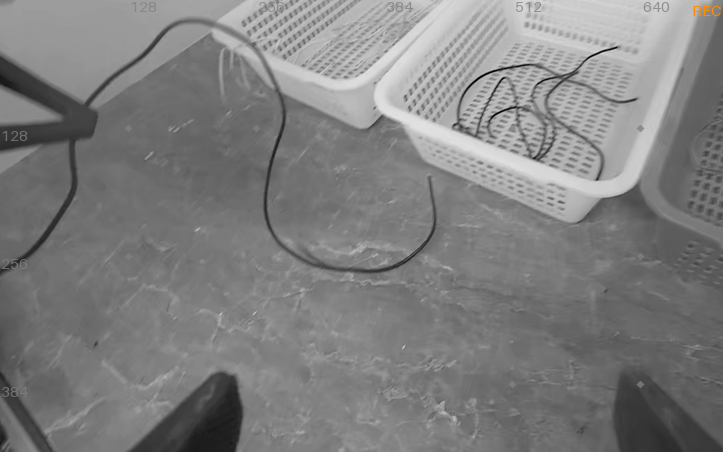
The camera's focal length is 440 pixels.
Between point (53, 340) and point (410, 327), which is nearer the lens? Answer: Point (410, 327).
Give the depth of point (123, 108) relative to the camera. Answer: 702 millimeters.
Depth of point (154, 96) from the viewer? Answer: 704 millimeters.
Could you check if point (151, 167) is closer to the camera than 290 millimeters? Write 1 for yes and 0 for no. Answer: 0
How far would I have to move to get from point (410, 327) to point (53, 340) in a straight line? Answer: 350 millimeters.
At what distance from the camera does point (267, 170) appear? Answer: 566 millimeters.
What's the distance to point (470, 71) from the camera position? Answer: 551 millimeters.
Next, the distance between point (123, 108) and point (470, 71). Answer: 522 millimeters.
